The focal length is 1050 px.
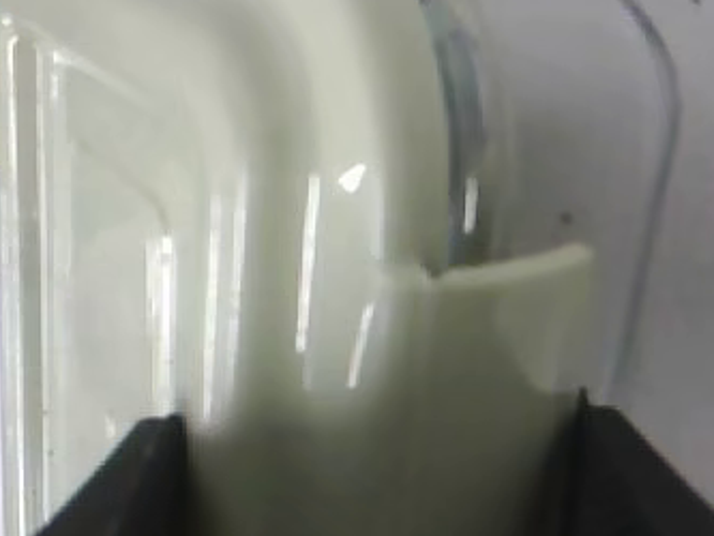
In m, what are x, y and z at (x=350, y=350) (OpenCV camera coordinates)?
(-0.001, 0.007, 0.090)

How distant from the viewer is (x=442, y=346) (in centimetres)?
8.9

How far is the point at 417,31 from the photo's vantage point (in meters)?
0.089

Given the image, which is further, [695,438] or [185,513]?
[695,438]

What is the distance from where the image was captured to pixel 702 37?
141 millimetres

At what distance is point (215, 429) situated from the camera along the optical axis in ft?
0.327

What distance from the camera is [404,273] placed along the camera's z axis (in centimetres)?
8.6

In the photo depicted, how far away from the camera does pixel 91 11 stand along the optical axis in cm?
11.1

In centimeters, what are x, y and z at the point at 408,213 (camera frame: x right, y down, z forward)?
(0.4, -0.4, 8.6)

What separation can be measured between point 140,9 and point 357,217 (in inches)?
1.33

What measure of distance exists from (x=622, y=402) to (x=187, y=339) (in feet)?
0.262

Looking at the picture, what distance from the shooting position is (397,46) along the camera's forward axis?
88 mm

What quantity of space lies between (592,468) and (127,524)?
43 mm

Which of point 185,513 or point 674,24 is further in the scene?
point 674,24

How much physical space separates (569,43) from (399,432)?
0.088 m

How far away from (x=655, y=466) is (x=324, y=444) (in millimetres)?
32

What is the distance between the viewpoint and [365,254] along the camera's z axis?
0.286 ft

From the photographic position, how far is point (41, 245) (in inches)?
5.40

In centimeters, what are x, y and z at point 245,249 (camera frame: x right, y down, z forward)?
(-1.0, -0.2, 9.3)

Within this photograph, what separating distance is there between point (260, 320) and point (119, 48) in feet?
0.110

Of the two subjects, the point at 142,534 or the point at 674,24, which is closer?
the point at 142,534
